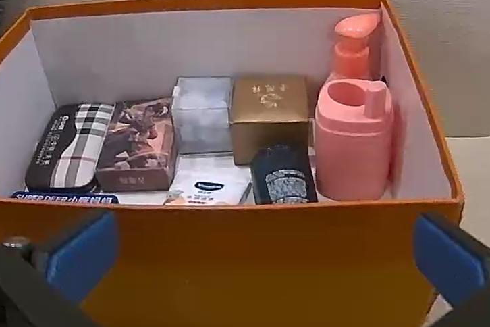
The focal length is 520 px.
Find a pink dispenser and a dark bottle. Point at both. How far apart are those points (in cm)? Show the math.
Pink dispenser: at (352, 126), depth ≈ 32.3 cm
Dark bottle: at (281, 172), depth ≈ 34.3 cm
Offset in the image plane ≈ 5.5 cm
Depth offset = 34.3 - 32.3 = 2.0 cm
Distance = √(offset in the image plane² + depth offset²) = √(5.5² + 2.0²) = 5.9 cm
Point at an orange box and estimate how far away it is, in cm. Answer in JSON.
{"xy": [322, 270], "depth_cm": 23.6}
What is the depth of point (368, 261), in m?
0.232
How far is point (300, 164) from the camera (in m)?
0.352
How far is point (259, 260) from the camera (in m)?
0.232
